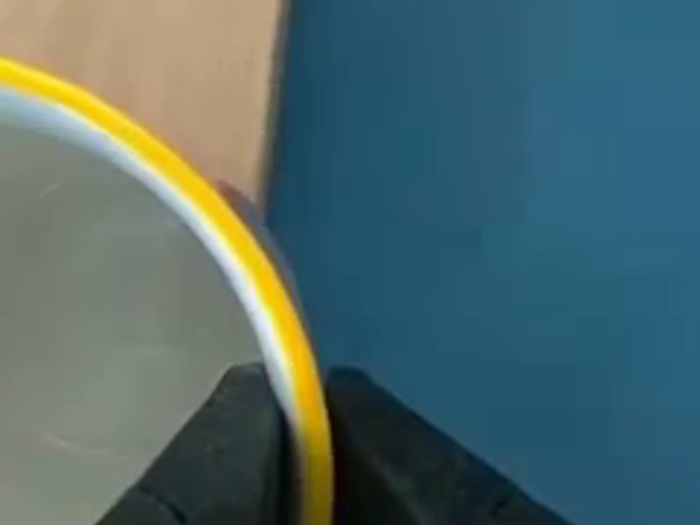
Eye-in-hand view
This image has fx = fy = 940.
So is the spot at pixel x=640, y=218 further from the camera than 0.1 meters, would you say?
Yes
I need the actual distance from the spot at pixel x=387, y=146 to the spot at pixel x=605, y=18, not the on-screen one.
0.059 meters
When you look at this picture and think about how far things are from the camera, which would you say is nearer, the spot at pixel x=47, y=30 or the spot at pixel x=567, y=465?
The spot at pixel x=47, y=30
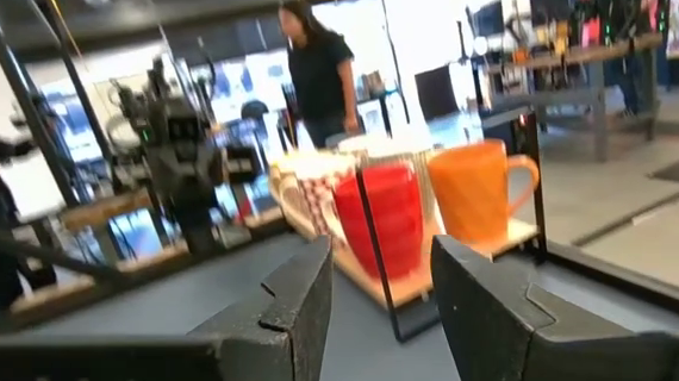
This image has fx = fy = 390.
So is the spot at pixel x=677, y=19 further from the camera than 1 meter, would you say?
Yes
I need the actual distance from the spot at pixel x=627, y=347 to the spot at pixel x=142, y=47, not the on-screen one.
3.098 meters
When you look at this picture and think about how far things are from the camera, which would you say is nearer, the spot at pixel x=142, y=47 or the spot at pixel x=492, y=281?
The spot at pixel x=492, y=281
